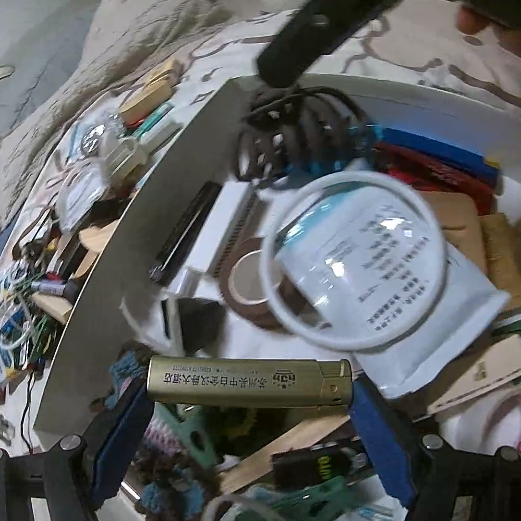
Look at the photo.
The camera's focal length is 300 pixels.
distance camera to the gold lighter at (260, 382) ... 0.105 meters.
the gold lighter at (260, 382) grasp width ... 0.018 meters.
